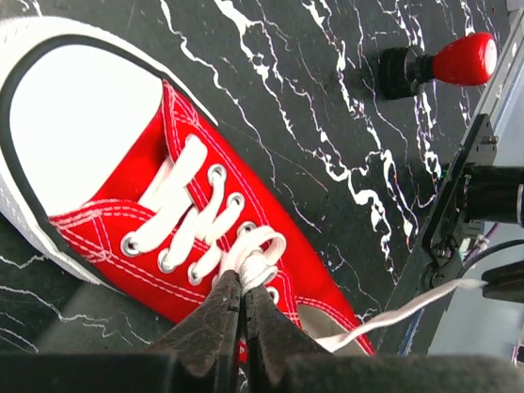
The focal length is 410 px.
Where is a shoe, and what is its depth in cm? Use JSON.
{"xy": [103, 164], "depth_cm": 13.7}
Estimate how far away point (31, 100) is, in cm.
11.9
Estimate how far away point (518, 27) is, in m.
0.54
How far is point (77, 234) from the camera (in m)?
0.14
